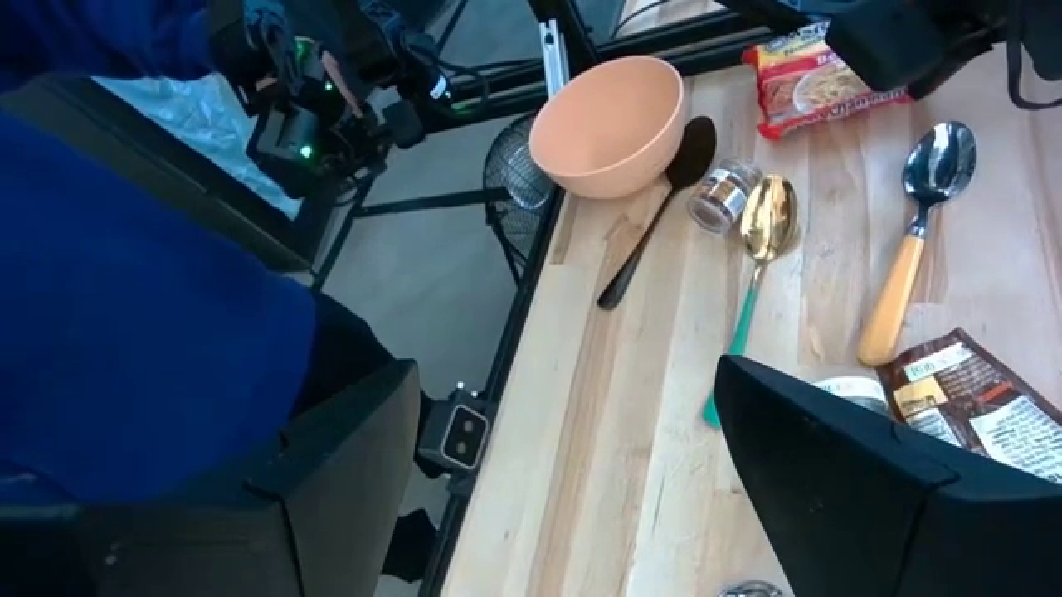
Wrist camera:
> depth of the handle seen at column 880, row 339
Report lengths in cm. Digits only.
34.4
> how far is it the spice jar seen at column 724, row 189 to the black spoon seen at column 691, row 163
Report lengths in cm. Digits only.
7.9
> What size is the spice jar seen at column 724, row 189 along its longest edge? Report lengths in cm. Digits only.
5.9
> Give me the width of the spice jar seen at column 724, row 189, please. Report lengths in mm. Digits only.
40
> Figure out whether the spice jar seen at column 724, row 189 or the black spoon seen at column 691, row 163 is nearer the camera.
spice jar
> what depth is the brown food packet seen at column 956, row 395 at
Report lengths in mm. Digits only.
290
